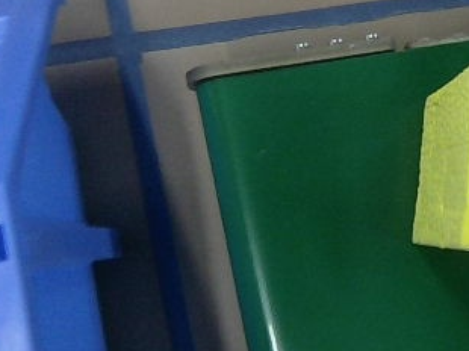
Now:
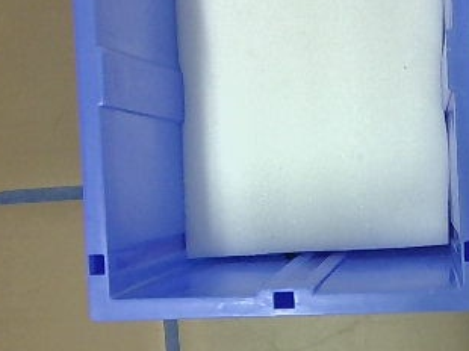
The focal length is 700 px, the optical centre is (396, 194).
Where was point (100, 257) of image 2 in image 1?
out of view
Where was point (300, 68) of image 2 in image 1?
out of view
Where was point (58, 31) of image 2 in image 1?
out of view
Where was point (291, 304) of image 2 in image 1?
out of view
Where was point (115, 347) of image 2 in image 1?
out of view
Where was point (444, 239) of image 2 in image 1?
out of view
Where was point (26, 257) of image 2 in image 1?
out of view
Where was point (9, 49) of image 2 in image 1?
out of view
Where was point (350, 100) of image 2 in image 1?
out of view
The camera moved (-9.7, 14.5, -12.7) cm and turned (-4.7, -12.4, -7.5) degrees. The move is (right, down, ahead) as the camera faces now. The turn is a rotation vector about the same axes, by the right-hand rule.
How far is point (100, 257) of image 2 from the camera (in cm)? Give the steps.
Match in image 1: out of view, so can't triangulate
Depth ≈ 35.4 cm
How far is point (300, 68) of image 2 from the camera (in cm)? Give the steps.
Match in image 1: out of view, so can't triangulate
Depth ≈ 45.1 cm
